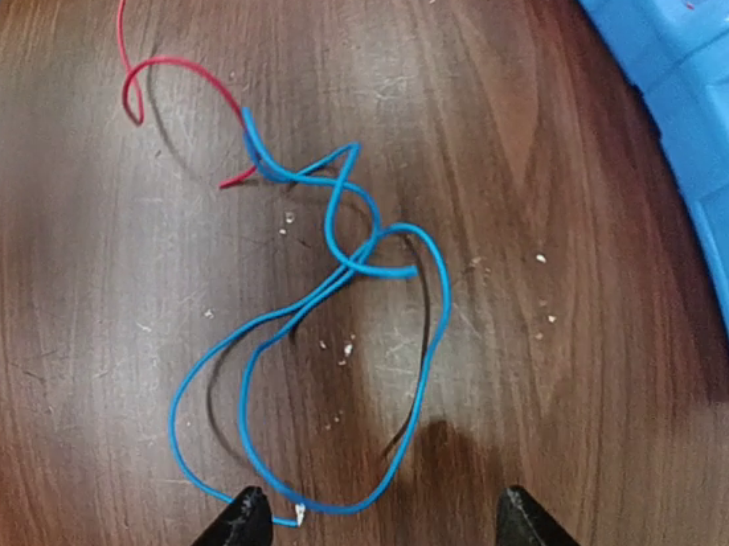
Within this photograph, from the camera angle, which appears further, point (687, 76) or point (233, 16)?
point (233, 16)

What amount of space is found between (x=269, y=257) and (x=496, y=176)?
0.086 meters

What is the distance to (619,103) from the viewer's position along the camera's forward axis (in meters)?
0.162

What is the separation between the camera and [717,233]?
4.86 inches

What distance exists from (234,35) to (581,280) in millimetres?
168

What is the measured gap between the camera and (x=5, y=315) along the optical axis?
0.148 metres

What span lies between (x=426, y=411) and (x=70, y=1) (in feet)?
0.834

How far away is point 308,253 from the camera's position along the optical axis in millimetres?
152

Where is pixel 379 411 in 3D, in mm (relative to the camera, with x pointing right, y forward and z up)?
(5, 146, -46)

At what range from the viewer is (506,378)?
14.7 cm

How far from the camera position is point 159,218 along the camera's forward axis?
15.3 cm

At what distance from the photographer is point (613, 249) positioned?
0.154 metres

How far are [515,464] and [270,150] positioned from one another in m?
0.143

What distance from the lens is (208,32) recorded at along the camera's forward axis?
163mm

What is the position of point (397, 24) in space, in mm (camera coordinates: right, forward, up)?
(13, 164, 102)

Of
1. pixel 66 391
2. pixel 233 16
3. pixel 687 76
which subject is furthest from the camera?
pixel 233 16

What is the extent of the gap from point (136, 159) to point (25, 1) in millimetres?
147

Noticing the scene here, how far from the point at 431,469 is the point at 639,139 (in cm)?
15.6

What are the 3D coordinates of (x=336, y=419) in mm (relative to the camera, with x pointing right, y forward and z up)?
(-9, 145, -49)

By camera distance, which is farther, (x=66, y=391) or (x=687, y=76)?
(x=66, y=391)

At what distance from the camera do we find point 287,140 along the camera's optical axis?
0.516ft

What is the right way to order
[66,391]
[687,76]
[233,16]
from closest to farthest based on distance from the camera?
1. [687,76]
2. [66,391]
3. [233,16]
